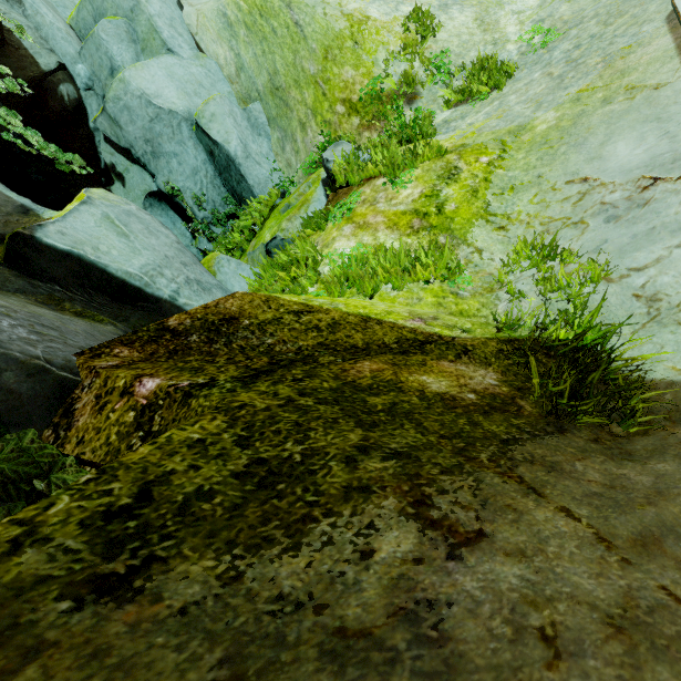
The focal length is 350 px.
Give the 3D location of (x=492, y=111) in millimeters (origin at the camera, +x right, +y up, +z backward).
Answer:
(2783, 4199, -6489)

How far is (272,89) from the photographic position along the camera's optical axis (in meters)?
9.31

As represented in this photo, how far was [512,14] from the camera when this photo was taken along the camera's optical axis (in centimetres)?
784

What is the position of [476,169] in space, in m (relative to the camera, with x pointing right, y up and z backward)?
(1.96, 2.45, -5.08)

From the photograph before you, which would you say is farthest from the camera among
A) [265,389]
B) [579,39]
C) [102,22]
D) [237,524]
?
[102,22]

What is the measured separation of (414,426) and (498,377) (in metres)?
1.07

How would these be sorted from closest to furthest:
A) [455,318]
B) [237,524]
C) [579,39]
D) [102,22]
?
[237,524] → [455,318] → [579,39] → [102,22]

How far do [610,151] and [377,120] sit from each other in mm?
5732

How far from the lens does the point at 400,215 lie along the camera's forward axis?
4900 mm

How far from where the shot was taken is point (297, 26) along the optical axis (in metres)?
8.69

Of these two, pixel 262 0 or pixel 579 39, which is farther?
pixel 262 0

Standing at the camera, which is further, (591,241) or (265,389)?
(591,241)

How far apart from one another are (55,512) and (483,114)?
8097 millimetres

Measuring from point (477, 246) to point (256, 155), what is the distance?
742cm

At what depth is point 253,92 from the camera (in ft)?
31.5

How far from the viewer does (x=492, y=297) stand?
374cm

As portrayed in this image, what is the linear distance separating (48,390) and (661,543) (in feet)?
8.12

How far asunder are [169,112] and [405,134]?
19.9 feet

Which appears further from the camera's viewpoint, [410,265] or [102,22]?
[102,22]

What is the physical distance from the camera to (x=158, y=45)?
900 centimetres

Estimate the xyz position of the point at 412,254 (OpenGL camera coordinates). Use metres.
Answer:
(0.93, 1.11, -4.55)

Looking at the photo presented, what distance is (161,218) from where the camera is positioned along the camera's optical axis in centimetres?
1098

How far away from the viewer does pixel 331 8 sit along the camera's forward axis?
8.60m
